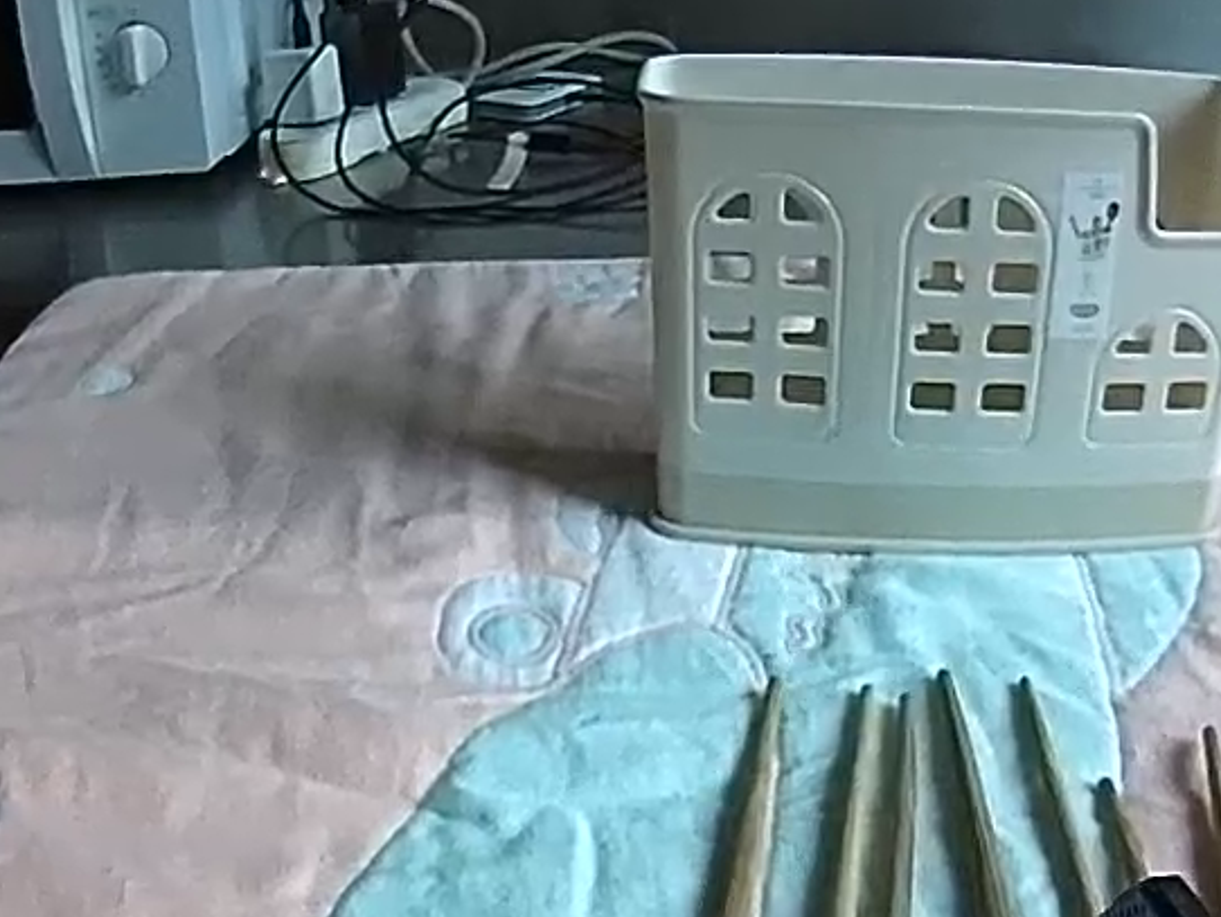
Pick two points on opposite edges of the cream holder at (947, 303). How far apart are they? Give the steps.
Physical size: about 15.6 cm
Edge pixels: (944, 550), (957, 63)
Apparent size = sqrt((957 - 944)^2 + (550 - 63)^2) = 487 px
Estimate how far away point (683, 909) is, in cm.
30.7
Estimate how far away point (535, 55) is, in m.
1.10
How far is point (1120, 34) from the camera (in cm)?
107.9
